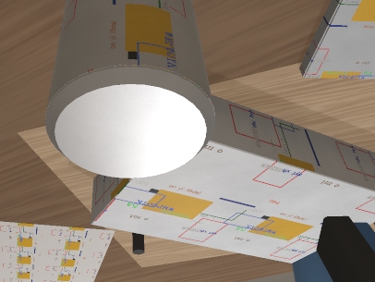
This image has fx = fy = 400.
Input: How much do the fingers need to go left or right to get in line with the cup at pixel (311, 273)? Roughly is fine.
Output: 21 cm right.
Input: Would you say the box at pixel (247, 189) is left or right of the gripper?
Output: Looks like right.
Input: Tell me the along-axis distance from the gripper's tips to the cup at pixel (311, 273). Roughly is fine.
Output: 25 cm ahead.
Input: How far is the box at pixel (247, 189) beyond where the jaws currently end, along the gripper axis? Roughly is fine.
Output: Close to 17 cm.
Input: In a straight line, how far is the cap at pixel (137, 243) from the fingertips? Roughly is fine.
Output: It measures 37 cm.
